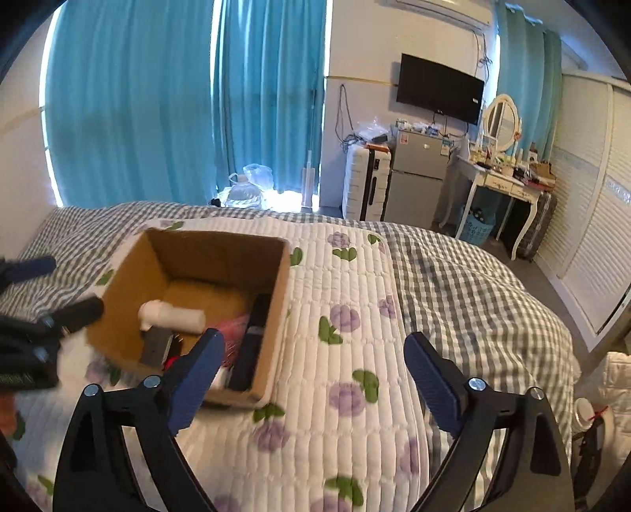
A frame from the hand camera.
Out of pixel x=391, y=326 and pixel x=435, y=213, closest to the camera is pixel x=391, y=326.
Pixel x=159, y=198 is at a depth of 1.26 metres.
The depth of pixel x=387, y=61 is 1.32 metres.
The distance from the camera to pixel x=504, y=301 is 0.30 metres.
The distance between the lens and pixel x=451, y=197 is 1.77 metres.
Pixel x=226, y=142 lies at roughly 1.89 metres from the camera.
